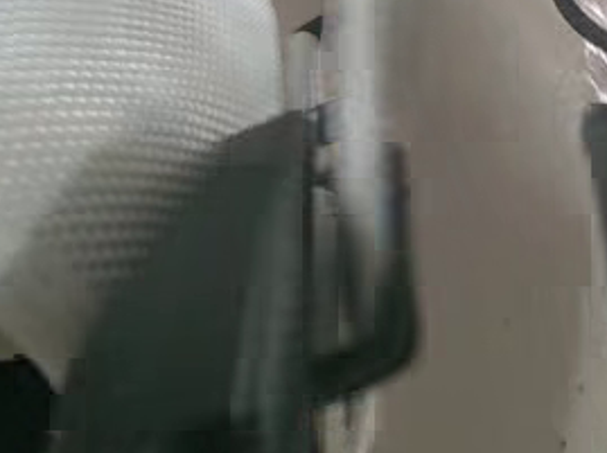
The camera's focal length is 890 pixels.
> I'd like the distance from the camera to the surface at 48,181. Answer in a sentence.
The surface at 48,181 appears at a camera distance of 0.082 metres.
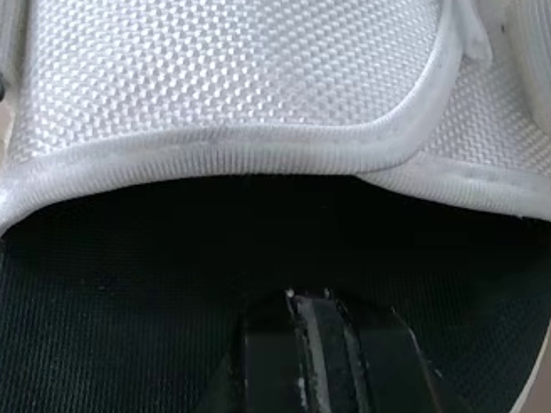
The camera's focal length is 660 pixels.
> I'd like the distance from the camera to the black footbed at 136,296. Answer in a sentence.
The black footbed at 136,296 appears at a camera distance of 0.100 metres.
